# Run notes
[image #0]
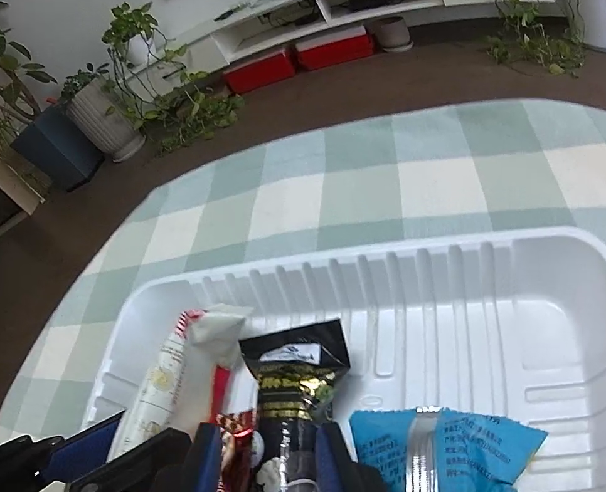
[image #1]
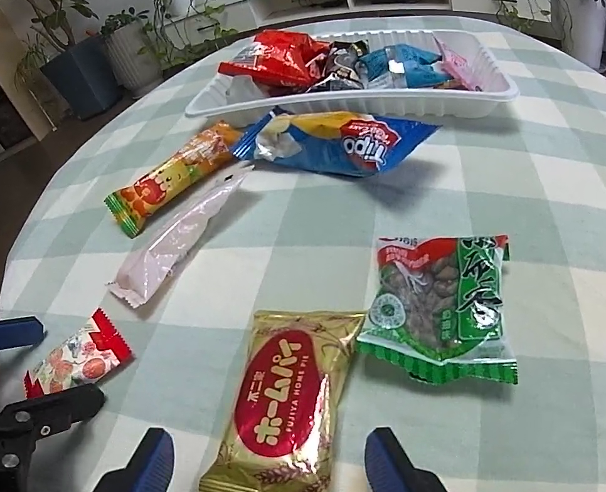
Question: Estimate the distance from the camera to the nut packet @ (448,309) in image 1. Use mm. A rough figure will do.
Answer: I'd estimate 148 mm.

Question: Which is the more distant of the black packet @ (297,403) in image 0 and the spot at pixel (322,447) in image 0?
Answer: That would be the black packet @ (297,403) in image 0.

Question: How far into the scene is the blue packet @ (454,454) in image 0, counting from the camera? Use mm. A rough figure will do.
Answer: That's 102 mm.

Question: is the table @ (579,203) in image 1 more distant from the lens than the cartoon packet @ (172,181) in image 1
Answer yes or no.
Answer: No

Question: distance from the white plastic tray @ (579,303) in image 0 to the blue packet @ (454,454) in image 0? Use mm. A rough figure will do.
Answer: About 105 mm.

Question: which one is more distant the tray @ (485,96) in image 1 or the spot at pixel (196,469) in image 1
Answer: Farther: the tray @ (485,96) in image 1

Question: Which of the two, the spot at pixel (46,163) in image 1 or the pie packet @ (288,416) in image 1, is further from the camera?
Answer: Looks like the spot at pixel (46,163) in image 1.

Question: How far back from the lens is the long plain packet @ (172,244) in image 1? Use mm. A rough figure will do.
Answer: Roughly 212 mm.

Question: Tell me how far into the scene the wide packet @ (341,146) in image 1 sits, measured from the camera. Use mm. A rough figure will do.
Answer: Somewhere near 224 mm.

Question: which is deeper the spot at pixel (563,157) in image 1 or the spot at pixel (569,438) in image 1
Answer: The farther one is the spot at pixel (563,157) in image 1.

